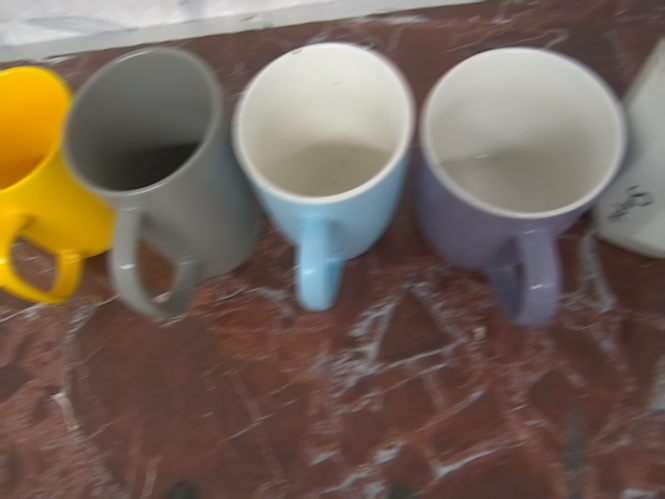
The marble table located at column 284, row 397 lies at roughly 27 centimetres from the camera.
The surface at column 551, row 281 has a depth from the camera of 21 centimetres.
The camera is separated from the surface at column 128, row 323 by 29 centimetres.
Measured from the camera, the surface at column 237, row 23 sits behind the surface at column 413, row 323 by 12 centimetres.
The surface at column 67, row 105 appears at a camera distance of 24 centimetres.
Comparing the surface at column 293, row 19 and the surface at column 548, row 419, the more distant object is the surface at column 293, row 19.
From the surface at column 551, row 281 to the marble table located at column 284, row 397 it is 15 centimetres.
